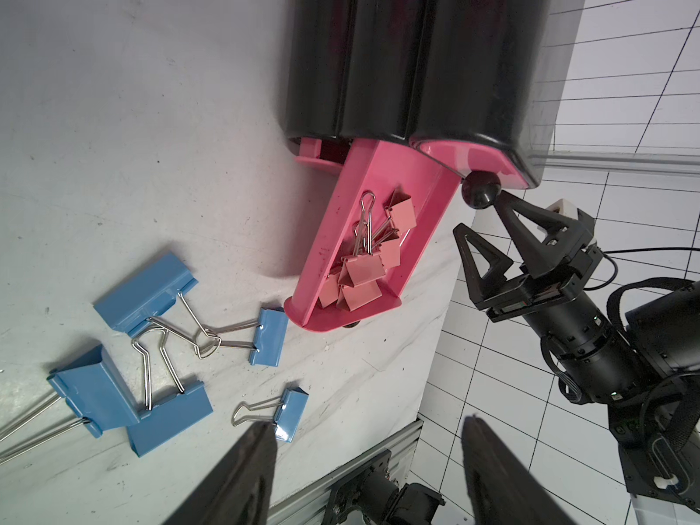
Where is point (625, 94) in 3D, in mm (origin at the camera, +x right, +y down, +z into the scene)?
(512, -293, 532)

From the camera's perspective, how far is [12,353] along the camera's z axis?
0.159m

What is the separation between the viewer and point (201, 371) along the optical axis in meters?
0.248

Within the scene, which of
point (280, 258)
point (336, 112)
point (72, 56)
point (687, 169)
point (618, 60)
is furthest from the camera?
point (687, 169)

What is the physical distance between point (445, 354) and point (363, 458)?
388mm

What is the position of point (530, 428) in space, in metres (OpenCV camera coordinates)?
(0.427, 0.366, 0.683)

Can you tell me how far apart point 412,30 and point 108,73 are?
175 millimetres

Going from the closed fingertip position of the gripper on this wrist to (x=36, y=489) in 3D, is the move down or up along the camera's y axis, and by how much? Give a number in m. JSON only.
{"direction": "down", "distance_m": 0.076}

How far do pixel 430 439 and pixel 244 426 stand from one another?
26.30 inches

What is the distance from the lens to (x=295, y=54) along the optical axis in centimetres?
23.8

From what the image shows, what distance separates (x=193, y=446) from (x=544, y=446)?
755 mm

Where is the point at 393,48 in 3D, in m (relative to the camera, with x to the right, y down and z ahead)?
(0.028, -0.127, 0.187)

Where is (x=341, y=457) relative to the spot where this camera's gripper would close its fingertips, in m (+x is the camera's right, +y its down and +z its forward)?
(-0.015, 0.255, 0.397)

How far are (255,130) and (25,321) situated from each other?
17.8 centimetres

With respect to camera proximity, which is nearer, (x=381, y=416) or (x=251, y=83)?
(x=251, y=83)

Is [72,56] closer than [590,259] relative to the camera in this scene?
Yes

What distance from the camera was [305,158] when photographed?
236mm

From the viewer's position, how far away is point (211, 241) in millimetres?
229

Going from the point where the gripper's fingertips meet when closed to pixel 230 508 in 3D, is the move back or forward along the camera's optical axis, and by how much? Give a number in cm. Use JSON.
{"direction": "back", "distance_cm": 2.8}

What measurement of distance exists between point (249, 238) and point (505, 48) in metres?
0.215

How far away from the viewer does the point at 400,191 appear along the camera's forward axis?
0.315 metres

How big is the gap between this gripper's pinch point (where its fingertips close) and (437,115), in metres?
0.157

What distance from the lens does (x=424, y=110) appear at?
17.5 centimetres

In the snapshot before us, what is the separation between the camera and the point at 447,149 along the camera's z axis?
18.8 centimetres

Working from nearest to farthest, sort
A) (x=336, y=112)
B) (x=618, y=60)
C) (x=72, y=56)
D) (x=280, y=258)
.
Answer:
(x=72, y=56) → (x=336, y=112) → (x=280, y=258) → (x=618, y=60)

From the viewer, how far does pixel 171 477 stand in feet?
0.815

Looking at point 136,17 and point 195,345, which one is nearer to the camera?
point 136,17
